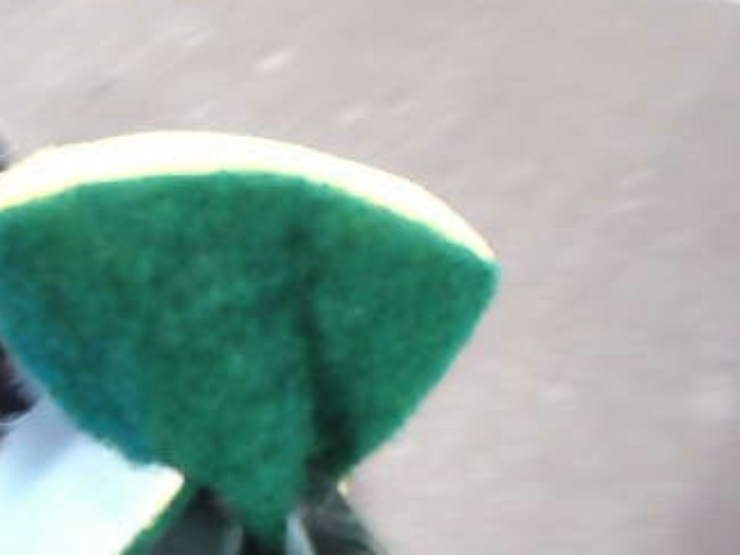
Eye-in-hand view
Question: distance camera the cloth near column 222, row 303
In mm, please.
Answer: It's 111mm away.

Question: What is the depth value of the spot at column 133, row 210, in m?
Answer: 0.108m.

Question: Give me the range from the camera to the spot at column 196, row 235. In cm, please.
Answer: It's roughly 10.9cm from the lens.

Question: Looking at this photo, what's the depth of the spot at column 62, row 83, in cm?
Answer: Depth: 70.2cm.

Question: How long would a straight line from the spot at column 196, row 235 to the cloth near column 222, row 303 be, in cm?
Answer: It's about 0.8cm.

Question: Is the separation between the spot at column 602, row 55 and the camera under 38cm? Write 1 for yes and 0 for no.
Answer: 0

